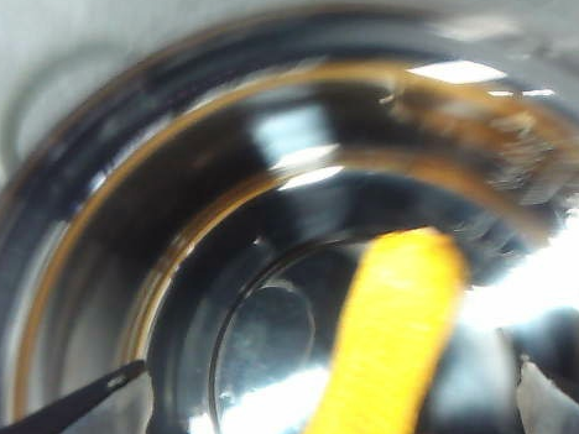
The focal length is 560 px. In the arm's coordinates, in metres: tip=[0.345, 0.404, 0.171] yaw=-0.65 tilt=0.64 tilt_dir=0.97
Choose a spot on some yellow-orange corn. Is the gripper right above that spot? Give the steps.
Yellow-orange corn: at (412, 275)
Where the gripper would land: (338, 388)
Error right in the picture ≈ 0.026 m
Error up in the picture ≈ 0.040 m
Picture right, in the arm's axes = (cos(yaw), sin(yaw)) = (cos(-0.65), sin(-0.65)) = (0.796, -0.605)
Picture up, in the arm's axes = (-sin(yaw), cos(yaw)) = (0.605, 0.796)
Move = error right * picture right + error up * picture up = 0.026 * (0.796, -0.605) + 0.040 * (0.605, 0.796) = (0.045, 0.016) m
Target = tip + move = (0.345, 0.404) + (0.045, 0.016) = (0.390, 0.420) m
Length of the move = sqrt(0.045^2 + 0.016^2) = 0.048 m
Lined up (within 0.02 m)? 0.048 >= 0.02, so no
